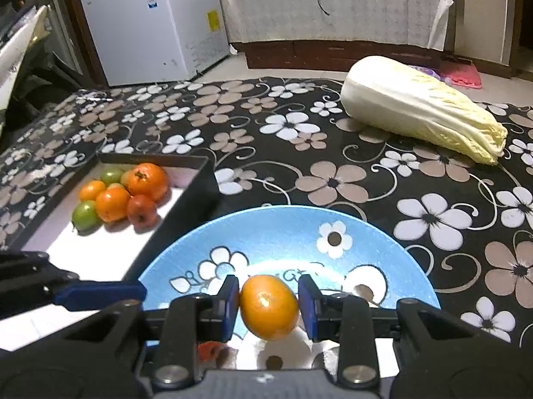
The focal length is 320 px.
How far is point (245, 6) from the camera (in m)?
1.562
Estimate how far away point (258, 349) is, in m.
0.192
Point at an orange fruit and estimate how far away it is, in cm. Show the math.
Position in the image: (269, 313)
Edge pixels: (269, 274), (269, 341)
Size in pixels = 341 - 274 = 67 px
Real size ≈ 2.9 cm
Depth = focal length · real size / size in pixels = 320 · 2.9 / 67 = 13.9 cm
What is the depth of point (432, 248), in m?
0.232
